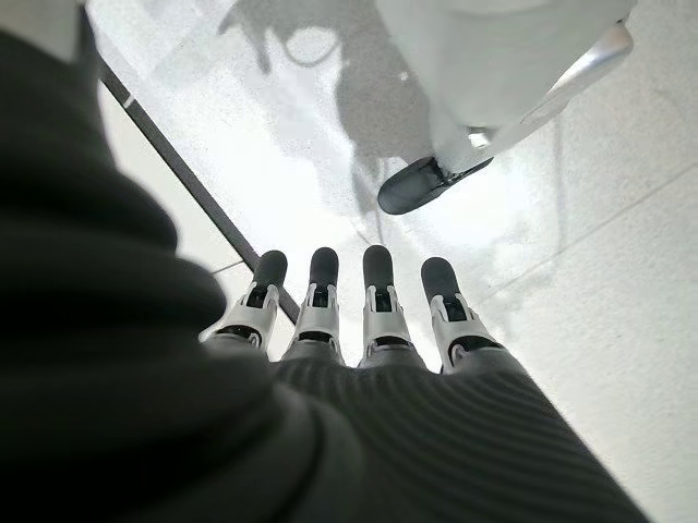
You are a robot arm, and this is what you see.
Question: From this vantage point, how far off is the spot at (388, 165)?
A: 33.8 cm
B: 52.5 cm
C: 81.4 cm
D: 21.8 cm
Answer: B: 52.5 cm

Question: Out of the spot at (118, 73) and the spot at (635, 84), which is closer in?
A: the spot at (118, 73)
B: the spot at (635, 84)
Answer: B: the spot at (635, 84)

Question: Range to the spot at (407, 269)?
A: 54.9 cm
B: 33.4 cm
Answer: A: 54.9 cm

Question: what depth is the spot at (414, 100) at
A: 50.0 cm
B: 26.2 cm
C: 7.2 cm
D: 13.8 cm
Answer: A: 50.0 cm

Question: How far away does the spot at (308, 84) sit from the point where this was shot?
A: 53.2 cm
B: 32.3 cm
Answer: A: 53.2 cm

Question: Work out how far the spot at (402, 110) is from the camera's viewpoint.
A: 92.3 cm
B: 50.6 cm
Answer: B: 50.6 cm

